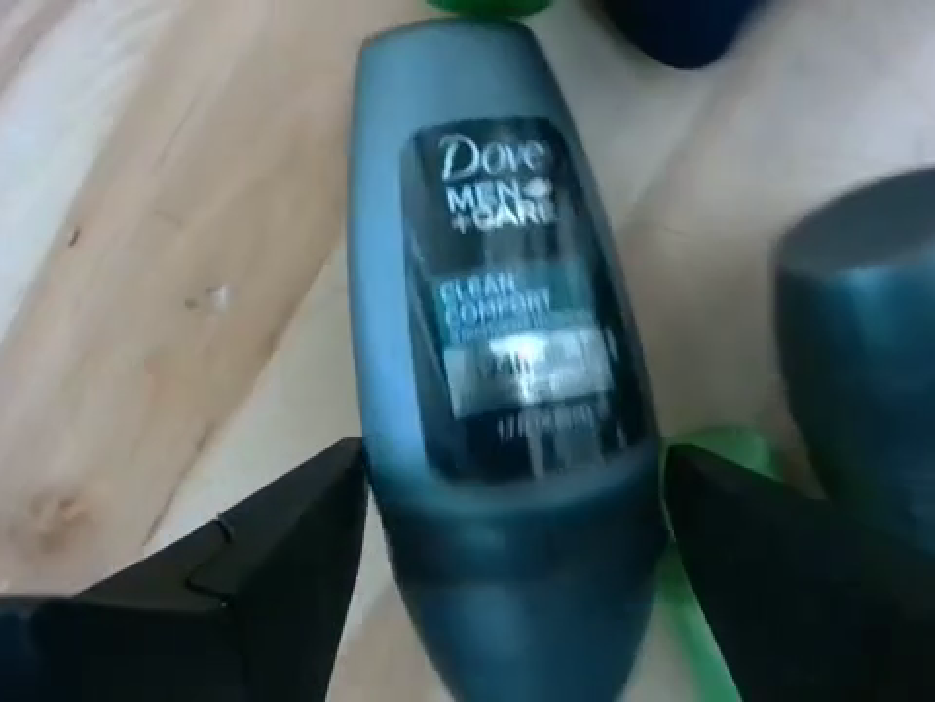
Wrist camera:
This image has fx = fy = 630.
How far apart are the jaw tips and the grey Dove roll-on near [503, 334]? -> About 3.2 cm straight-line.
